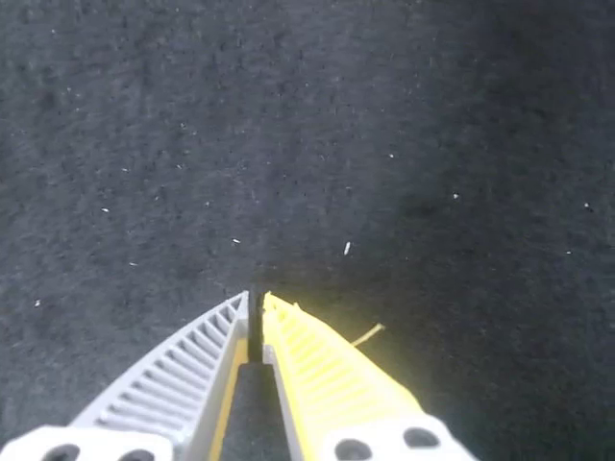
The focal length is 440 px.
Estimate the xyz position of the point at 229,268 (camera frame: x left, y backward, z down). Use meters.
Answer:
(0.021, -0.137, 0.014)

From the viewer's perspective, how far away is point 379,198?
5.36 inches

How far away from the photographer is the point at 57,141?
0.15 meters

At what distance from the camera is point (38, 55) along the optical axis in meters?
0.15

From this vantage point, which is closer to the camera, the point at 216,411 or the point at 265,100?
the point at 216,411

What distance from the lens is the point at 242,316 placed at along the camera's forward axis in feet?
0.36

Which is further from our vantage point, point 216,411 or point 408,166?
point 408,166

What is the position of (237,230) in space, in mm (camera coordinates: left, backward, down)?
(19, -138, 2)

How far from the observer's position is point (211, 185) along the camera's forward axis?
140mm

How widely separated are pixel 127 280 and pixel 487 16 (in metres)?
0.14

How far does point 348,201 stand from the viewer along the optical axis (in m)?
0.14

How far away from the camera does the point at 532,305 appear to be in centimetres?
13.1

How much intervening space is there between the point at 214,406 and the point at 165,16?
0.409 feet

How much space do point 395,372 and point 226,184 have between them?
0.254 feet

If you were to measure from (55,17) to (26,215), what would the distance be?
0.07 m

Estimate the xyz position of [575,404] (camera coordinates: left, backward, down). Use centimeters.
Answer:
(-8.2, -12.8, 5.3)

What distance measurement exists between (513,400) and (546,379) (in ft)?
0.04

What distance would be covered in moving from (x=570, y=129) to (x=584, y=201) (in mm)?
23

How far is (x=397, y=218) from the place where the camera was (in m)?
0.14

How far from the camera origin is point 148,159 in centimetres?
14.2
